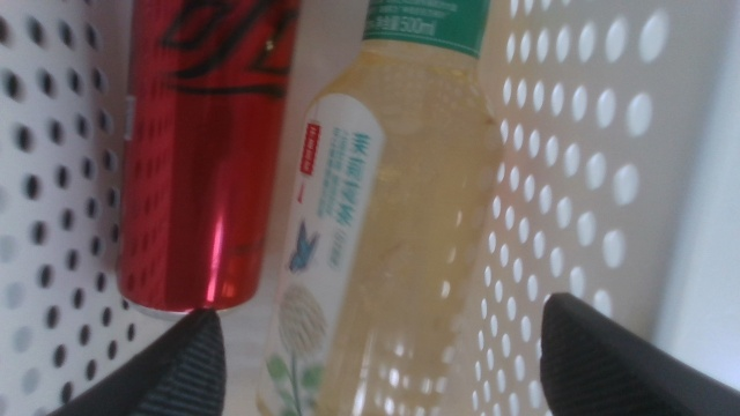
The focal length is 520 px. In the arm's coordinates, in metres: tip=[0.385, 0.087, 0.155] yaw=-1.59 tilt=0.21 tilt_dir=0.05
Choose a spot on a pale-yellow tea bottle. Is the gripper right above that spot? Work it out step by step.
Pale-yellow tea bottle: pixel (382, 220)
Where the gripper would land: (388, 268)
Error right in the image ≈ -0.001 m
Error up in the image ≈ 0.016 m
Image right, in the arm's axes = (cos(yaw), sin(yaw)) = (cos(-1.59), sin(-1.59)) = (-0.019, -1.000)
Image up, in the arm's axes = (-sin(yaw), cos(yaw)) = (1.000, -0.019)
Move = error right × image right + error up × image up = -0.001 × (-0.019, -1.000) + 0.016 × (1.000, -0.019) = (0.016, 0.001) m
Target = tip + move = (0.385, 0.087) + (0.016, 0.001) = (0.401, 0.088) m
Distance to move = √(0.016² + 0.001²) = 0.016 m
Lined up (within 0.02 m)? 0.016 < 0.02, so yes
